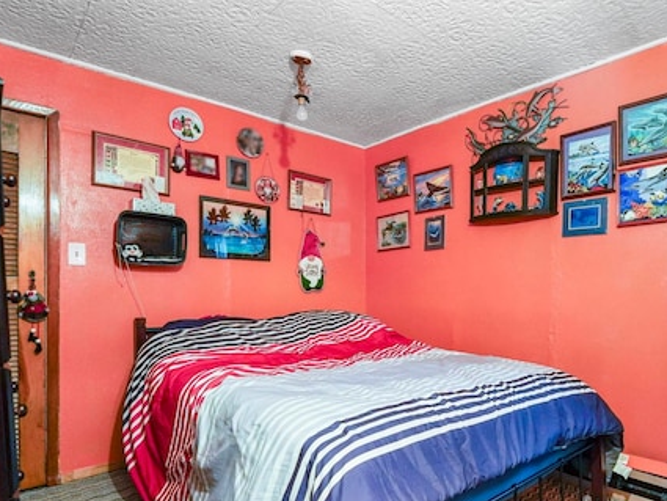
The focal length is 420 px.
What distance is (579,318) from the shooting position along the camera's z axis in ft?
7.35

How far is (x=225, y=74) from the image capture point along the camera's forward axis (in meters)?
2.73

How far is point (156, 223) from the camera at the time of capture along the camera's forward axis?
2.88 m

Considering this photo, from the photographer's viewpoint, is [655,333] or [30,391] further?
[30,391]

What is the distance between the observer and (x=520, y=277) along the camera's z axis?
2572 millimetres

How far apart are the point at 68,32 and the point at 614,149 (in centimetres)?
289

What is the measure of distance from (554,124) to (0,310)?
264 centimetres

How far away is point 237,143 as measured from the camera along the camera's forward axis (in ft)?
10.5

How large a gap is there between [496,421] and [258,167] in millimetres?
2509

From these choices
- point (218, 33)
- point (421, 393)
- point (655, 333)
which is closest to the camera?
point (421, 393)

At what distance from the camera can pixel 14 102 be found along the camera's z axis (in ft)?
8.38

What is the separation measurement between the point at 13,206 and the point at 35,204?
92 mm

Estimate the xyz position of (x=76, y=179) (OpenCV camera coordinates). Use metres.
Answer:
(-1.42, -0.38, 2.70)

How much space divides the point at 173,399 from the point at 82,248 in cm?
126

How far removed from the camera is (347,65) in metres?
2.50

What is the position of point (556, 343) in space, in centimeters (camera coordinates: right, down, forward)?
(136, 56, 234)

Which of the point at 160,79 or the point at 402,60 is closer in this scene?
the point at 402,60

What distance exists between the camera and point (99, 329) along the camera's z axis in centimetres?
270

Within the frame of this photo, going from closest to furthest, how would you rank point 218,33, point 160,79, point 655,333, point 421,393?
point 421,393
point 655,333
point 218,33
point 160,79

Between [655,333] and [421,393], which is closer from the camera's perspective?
[421,393]

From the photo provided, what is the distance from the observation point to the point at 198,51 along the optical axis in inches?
98.2

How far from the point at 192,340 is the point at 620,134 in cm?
258

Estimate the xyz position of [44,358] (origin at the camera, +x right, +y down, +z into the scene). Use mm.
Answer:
(-1557, 614, 2567)
